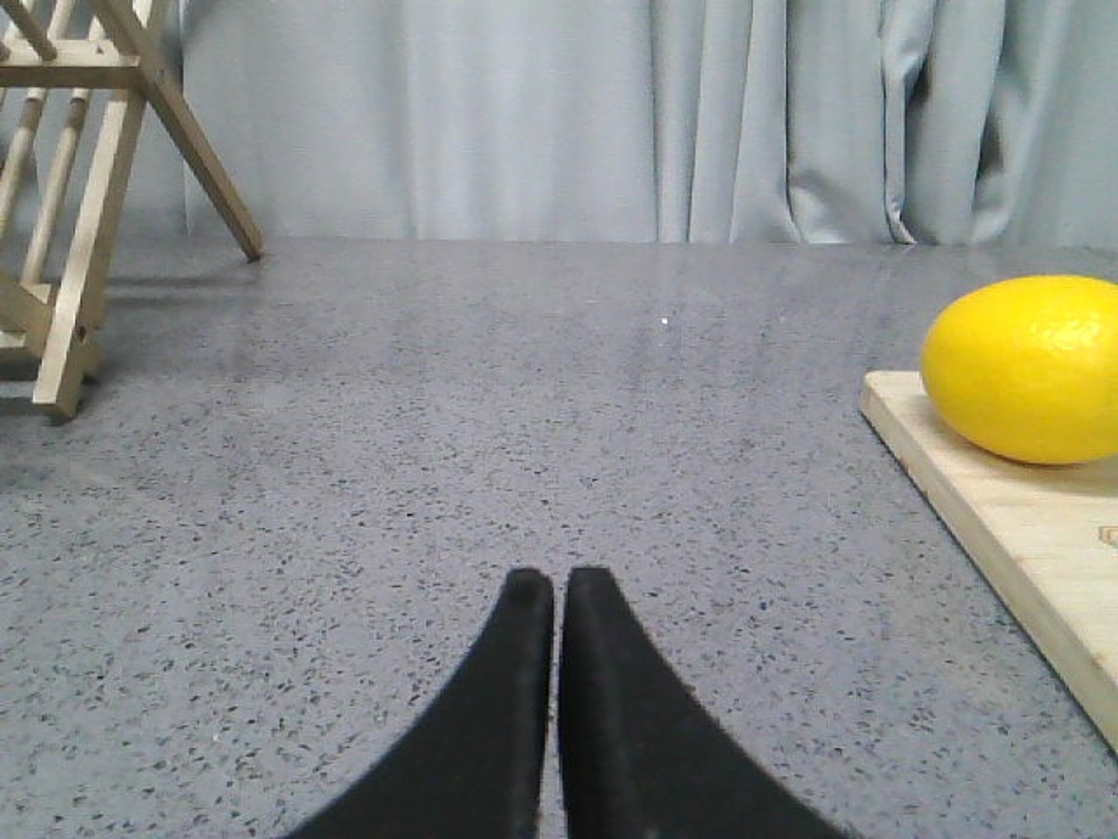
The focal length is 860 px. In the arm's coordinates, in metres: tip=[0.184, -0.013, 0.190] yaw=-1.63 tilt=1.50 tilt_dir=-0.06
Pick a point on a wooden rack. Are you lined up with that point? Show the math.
Wooden rack: at (110, 158)
Where the gripper would land if lowered vertically: below the picture
Error right in the picture ≈ -0.208 m
Error up in the picture ≈ 0.332 m
Picture right, in the arm's axes = (cos(yaw), sin(yaw)) = (cos(-1.63), sin(-1.63)) = (-0.059, -0.998)
Picture up, in the arm's axes = (-sin(yaw), cos(yaw)) = (0.998, -0.059)
Move = error right × picture right + error up × picture up = -0.208 × (-0.059, -0.998) + 0.332 × (0.998, -0.059) = (0.344, 0.188) m
Target = tip + move = (0.184, -0.013) + (0.344, 0.188) = (0.528, 0.175) m
Distance to move = √(0.344² + 0.188²) = 0.392 m
Lined up (within 0.02 m)? 0.392 ≥ 0.02, so no
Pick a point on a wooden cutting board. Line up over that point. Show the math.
Wooden cutting board: at (1005, 526)
Where the gripper would land if lowered vertically: below the picture
Error right in the picture ≈ 0.142 m
Error up in the picture ≈ 0.134 m
Picture right, in the arm's axes = (cos(yaw), sin(yaw)) = (cos(-1.63), sin(-1.63)) = (-0.059, -0.998)
Picture up, in the arm's axes = (-sin(yaw), cos(yaw)) = (0.998, -0.059)
Move = error right × picture right + error up × picture up = 0.142 × (-0.059, -0.998) + 0.134 × (0.998, -0.059) = (0.125, -0.150) m
Target = tip + move = (0.184, -0.013) + (0.125, -0.150) = (0.309, -0.163) m
Distance to move = √(0.125² + (-0.150)²) = 0.195 m
Lined up before the move (within 0.02 m)? 0.195 ≥ 0.02, so no
